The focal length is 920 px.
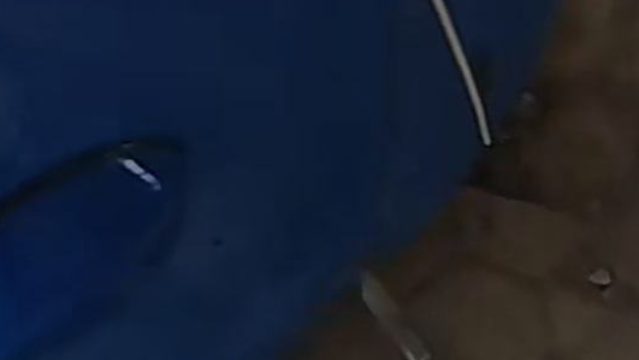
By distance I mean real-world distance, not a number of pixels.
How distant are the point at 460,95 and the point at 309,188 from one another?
18.3 centimetres

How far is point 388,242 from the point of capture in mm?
1062

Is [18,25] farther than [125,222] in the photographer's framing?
Yes

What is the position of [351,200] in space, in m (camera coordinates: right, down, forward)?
(0.036, 0.022, 0.973)

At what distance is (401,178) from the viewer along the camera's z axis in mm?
1002

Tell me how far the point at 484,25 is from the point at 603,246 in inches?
19.51

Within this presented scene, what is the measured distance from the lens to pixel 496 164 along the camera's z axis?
4.148 ft

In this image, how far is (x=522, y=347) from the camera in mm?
1232

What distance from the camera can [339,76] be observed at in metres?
0.910

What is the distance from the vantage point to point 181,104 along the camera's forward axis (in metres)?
0.936

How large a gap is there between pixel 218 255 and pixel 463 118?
0.299m

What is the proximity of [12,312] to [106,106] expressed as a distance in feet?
0.956

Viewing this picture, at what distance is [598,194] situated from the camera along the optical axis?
1273 mm

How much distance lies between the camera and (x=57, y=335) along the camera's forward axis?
69.4 cm

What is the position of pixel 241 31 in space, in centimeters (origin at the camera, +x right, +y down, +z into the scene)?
(-7.2, -14.1, 92.1)

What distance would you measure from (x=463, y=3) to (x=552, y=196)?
46.6 centimetres

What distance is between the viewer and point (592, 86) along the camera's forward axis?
126.5cm

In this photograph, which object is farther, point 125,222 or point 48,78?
point 48,78

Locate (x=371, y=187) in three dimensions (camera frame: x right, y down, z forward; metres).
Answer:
(0.056, 0.008, 0.981)

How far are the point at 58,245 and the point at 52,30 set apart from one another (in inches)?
11.36
